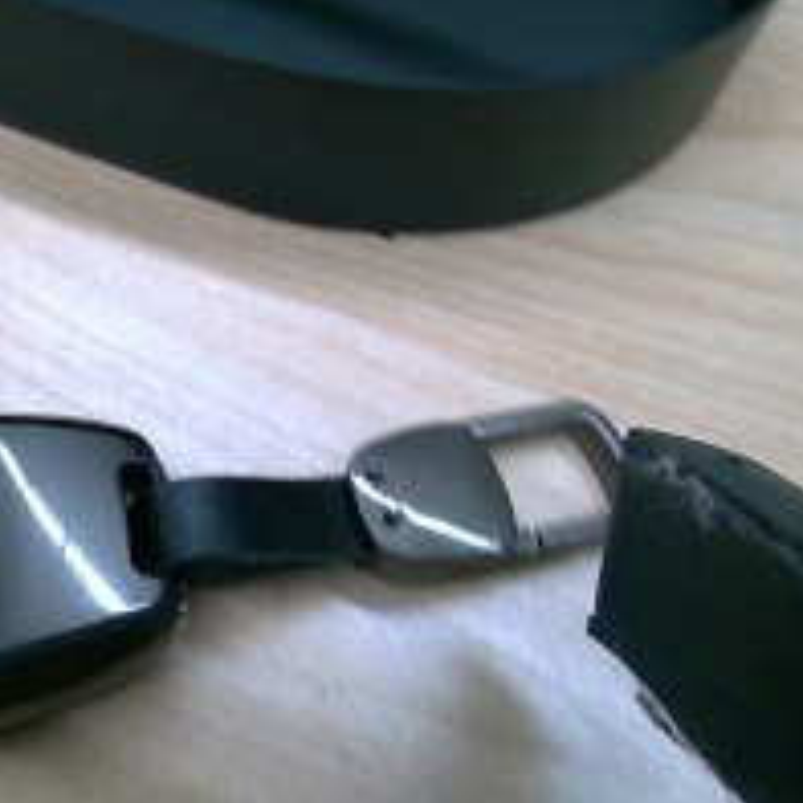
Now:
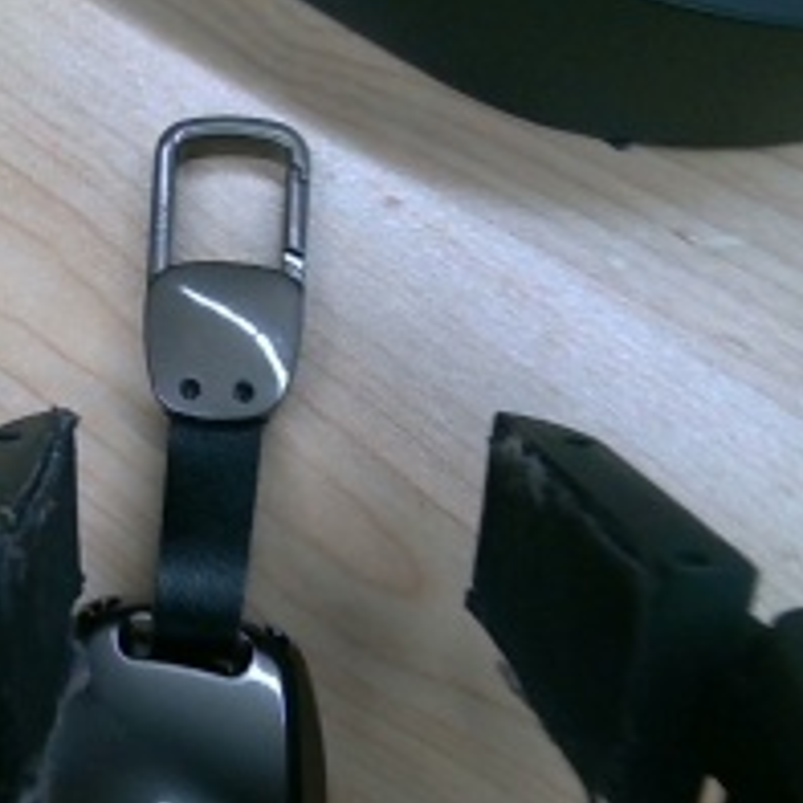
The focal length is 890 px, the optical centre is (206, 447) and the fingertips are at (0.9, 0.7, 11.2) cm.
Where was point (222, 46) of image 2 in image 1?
[58, 202]
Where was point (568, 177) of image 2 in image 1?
[354, 262]
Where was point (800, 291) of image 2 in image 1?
[558, 319]
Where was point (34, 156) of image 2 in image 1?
out of view
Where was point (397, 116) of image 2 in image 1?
[207, 234]
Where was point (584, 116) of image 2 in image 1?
[353, 213]
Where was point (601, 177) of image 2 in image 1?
[380, 260]
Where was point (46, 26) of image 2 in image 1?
out of view
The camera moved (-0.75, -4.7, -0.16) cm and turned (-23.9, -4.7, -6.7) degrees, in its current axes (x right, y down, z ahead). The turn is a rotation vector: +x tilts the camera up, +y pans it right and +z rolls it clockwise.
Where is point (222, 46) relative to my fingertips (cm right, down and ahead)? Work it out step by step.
In image 1: (58, 202)
Lens distortion: small
Corrected for the turn = (58, 202) rotated by (23.9, 4.7, 6.7) degrees = (168, -292)
Disparity in y = -292 - 46 = -338 px
Pixels from centre = -292 - 447 = -739 px
Depth = (focal length × move down - pixels from centre × move ahead) / disparity = (890 × (-4.7) - (-739) × (-0.16)) / (-338) = (-4183 - 118.24) / (-338) = -4301.24 / (-338) = 12.7 cm
Right of the camera = (x - centre x) × depth / focal length = (222 - 206) × 12.7 / 890 = 0.2 cm
Down from the camera = (y - centre y) × depth / focal length = (46 - 447) × 12.7 / 890 = -5.7 cm
Offset = (right, down, depth) - fingertips = (0.2, -5.7, 12.7) - (0.9, 0.7, 11.2) = (-0.7, -6.4, 1.5) cm
If I closed now, would that point be between the fingertips? no
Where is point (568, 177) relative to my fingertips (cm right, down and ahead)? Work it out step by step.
In image 1: (354, 262)
Lens distortion: small
Corrected for the turn = (354, 262) rotated by (23.9, 4.7, 6.7) degrees = (520, -170)
Disparity in y = -170 - 177 = -347 px
Pixels from centre = -170 - 447 = -617 px
Depth = (focal length × move down - pixels from centre × move ahead) / disparity = (890 × (-4.7) - (-617) × (-0.16)) / (-347) = (-4183 - 98.72) / (-347) = -4281.72 / (-347) = 12.3 cm
Right of the camera = (x - centre x) × depth / focal length = (568 - 206) × 12.3 / 890 = 5.0 cm
Down from the camera = (y - centre y) × depth / focal length = (177 - 447) × 12.3 / 890 = -3.7 cm
Offset = (right, down, depth) - fingertips = (5.0, -3.7, 12.3) - (0.9, 0.7, 11.2) = (4.1, -4.4, 1.1) cm
If I closed now, would that point be between the fingertips? no
